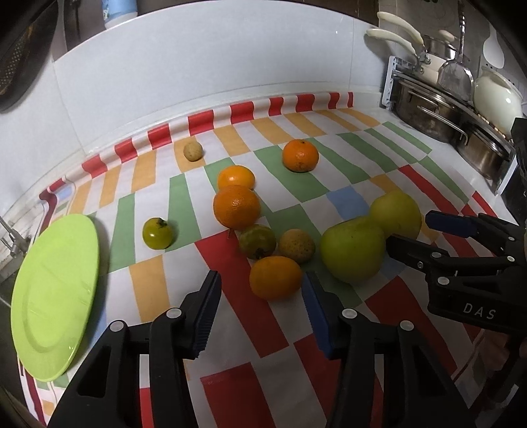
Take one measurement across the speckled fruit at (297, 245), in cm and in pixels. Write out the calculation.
Actual size ≈ 2.9 cm
Edges: (278, 237), (314, 253)
Size in the image = √((314 - 278)² + (253 - 237)²) = 39 px
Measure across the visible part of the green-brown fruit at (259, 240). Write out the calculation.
Actual size ≈ 2.8 cm
Edges: (239, 247), (275, 235)
Size in the image = √((275 - 239)² + (247 - 235)²) = 38 px
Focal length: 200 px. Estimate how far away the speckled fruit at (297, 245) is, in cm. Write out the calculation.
Depth = focal length × actual size / size in the image = 200 × 2.9 / 39 = 14.9 cm
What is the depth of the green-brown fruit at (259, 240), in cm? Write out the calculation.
Depth = focal length × actual size / size in the image = 200 × 2.8 / 38 = 14.7 cm
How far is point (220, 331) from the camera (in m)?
0.125
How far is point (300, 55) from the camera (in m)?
0.290
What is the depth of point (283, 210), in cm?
19.4
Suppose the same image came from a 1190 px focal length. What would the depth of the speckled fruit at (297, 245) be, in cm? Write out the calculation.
Depth = focal length × actual size / size in the image = 1190 × 2.9 / 39 = 88.5 cm
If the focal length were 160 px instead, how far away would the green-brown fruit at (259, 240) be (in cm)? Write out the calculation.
Depth = focal length × actual size / size in the image = 160 × 2.8 / 38 = 11.8 cm
